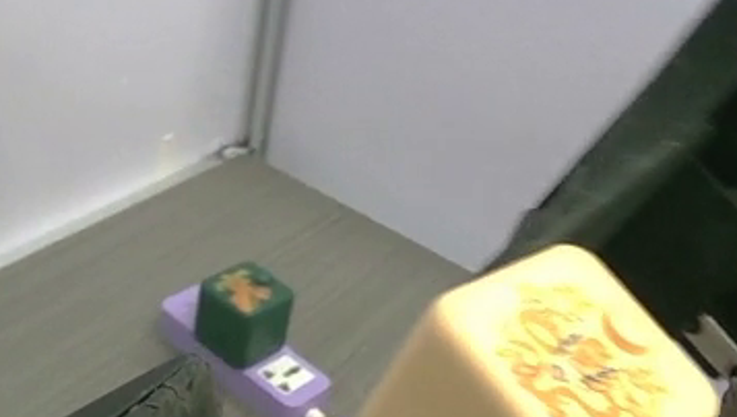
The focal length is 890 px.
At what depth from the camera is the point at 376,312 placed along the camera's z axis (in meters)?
0.864

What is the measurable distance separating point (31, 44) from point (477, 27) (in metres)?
0.407

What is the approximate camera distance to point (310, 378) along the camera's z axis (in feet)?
2.380

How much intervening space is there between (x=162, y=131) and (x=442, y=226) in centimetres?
31.6

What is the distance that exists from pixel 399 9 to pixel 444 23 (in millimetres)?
53

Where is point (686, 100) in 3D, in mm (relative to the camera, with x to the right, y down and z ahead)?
(85, -29, 233)

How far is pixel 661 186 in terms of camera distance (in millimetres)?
260

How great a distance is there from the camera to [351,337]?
82.5 centimetres

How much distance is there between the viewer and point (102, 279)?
2.718 ft

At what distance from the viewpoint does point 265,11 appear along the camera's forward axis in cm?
101.9

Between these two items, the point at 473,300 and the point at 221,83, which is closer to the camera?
the point at 473,300

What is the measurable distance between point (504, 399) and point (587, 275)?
47 mm

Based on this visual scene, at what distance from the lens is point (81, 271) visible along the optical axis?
0.834 m

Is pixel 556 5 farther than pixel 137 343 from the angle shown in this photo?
Yes

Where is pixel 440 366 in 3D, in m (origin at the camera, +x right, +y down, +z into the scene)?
(0.015, 0.033, 0.183)

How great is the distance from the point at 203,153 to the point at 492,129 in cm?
33.1

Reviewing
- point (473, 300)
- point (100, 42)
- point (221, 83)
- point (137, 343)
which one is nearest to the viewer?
point (473, 300)

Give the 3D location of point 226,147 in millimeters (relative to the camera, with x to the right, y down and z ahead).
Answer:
(-160, -69, 1077)

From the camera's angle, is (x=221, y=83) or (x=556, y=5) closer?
(x=556, y=5)

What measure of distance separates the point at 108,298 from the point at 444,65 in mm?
406

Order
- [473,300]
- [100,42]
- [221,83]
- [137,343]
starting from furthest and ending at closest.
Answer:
1. [221,83]
2. [100,42]
3. [137,343]
4. [473,300]

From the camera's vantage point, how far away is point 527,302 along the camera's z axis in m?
0.193

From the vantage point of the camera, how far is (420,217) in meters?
1.031
